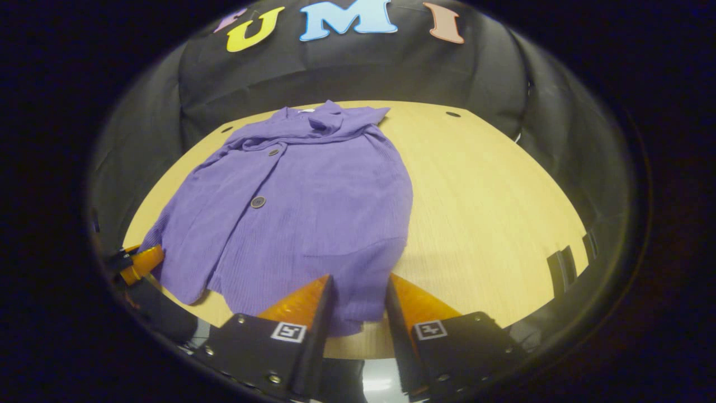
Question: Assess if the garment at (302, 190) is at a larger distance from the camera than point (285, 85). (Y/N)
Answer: N

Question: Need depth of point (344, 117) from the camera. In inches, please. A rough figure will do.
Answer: 14

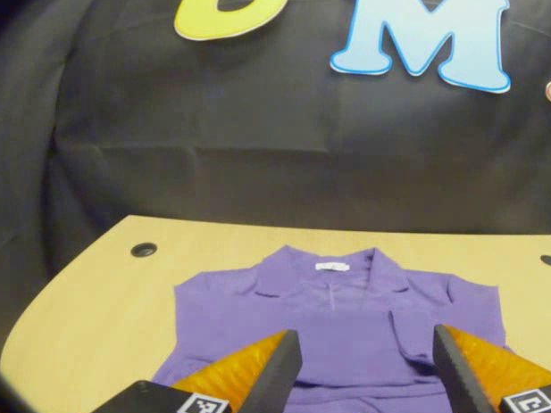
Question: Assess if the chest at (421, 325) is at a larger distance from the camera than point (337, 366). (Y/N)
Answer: Y

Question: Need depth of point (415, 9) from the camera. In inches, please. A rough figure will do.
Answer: 16

